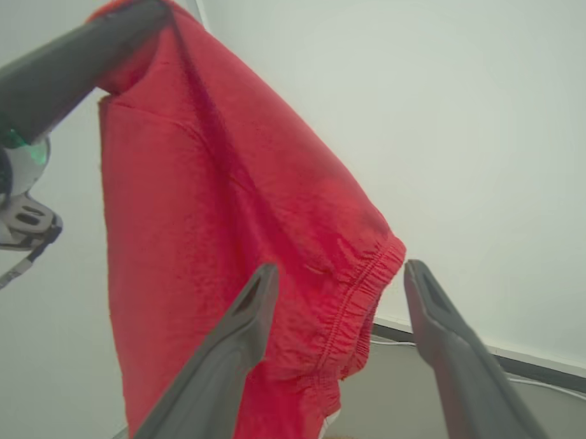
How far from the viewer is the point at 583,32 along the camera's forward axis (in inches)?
14.84

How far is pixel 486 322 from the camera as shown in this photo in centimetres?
62.7

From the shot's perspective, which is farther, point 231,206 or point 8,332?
point 8,332

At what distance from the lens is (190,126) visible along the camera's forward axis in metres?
0.162

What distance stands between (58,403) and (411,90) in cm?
89.6

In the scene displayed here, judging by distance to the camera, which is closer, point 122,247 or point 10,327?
point 122,247

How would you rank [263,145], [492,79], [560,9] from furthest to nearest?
1. [492,79]
2. [560,9]
3. [263,145]

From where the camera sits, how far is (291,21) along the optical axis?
68.2 cm

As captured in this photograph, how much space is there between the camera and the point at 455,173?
1.845 ft

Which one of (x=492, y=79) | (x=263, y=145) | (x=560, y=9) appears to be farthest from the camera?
(x=492, y=79)

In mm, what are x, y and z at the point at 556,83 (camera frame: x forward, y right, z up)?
(417, 383, 202)

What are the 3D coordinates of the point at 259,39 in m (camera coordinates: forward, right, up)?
(0.754, -0.074, 0.409)

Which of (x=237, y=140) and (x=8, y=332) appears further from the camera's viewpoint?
(x=8, y=332)

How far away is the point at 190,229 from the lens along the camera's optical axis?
160mm

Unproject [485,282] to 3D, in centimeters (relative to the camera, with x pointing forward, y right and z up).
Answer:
(59.7, 39.7, -12.9)

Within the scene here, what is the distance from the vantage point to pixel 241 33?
30.77 inches

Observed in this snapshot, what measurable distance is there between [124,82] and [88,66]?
0.015 m

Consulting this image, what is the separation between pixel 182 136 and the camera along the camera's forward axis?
161 millimetres

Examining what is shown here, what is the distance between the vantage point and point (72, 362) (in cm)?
63.7

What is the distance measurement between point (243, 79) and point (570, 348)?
29.41 inches

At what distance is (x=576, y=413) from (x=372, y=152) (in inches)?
26.37

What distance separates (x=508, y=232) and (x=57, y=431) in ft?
3.119

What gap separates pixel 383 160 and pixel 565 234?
0.362 m
